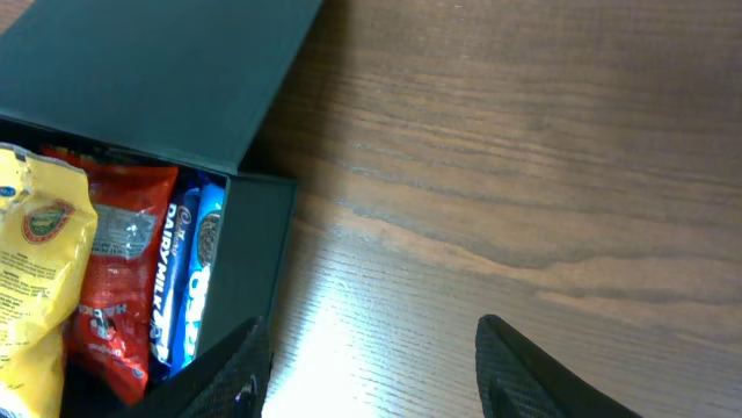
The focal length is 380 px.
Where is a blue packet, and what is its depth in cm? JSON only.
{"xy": [179, 230], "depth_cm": 24.4}
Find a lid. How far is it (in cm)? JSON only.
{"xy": [147, 76], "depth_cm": 21.8}
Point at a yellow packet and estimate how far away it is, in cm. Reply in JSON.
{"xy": [48, 214], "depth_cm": 21.1}
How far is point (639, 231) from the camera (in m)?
0.217
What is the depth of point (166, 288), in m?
0.243
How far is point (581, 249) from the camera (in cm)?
22.5
